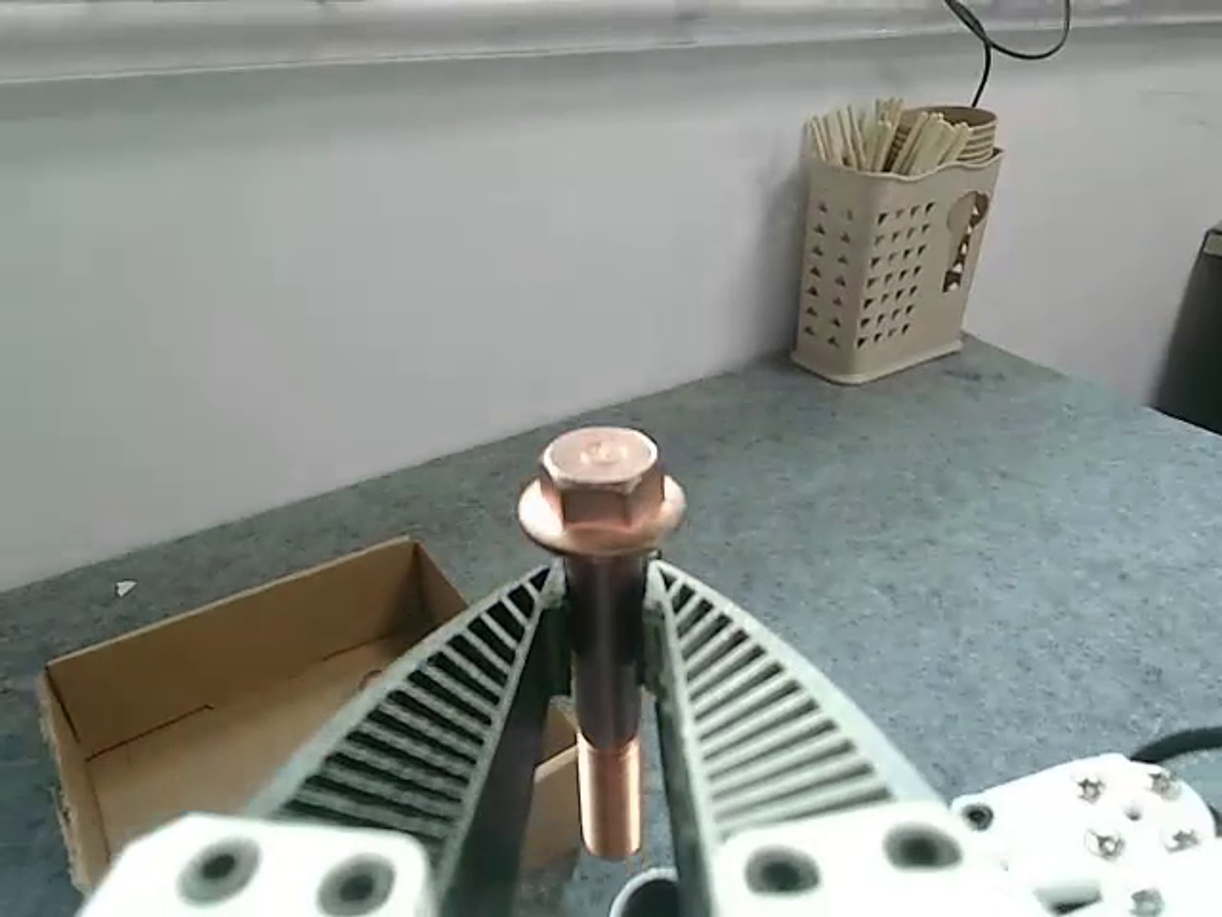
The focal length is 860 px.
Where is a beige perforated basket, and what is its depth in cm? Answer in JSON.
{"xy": [892, 239], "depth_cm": 63.8}
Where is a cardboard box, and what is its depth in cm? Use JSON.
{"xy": [172, 717], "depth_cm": 37.4}
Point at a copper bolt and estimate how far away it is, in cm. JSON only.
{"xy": [600, 507], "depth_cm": 12.0}
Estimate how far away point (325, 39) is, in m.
0.420
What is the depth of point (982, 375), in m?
0.714
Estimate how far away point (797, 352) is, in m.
0.695
